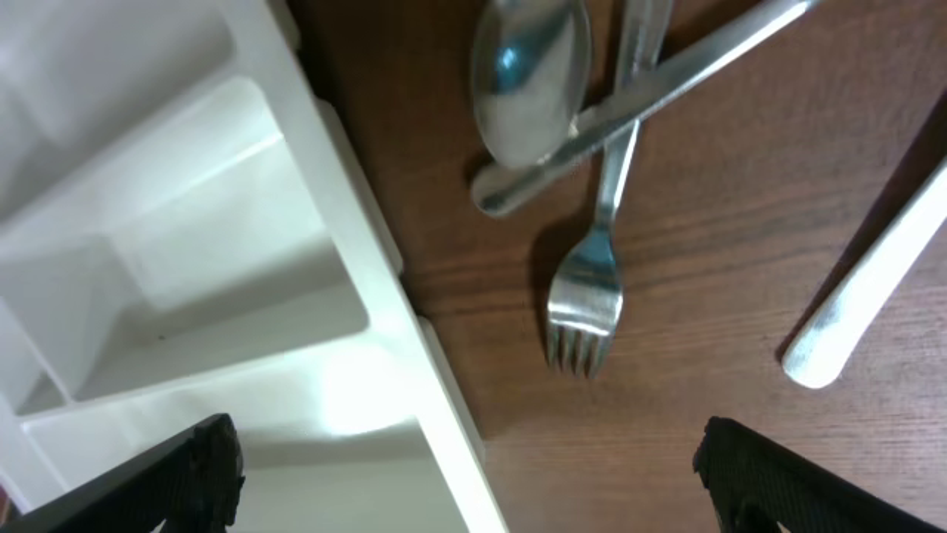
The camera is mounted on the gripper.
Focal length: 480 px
Sideways direction for the metal fork at (x=583, y=305) to reach alignment with the gripper, in image terms: left.
The spoon at (x=530, y=61) is, relative to the gripper in this image, on the right.
The metal fork at (x=583, y=305) is the target; the vertical direction the spoon at (x=530, y=61) needs to travel in the image is down.
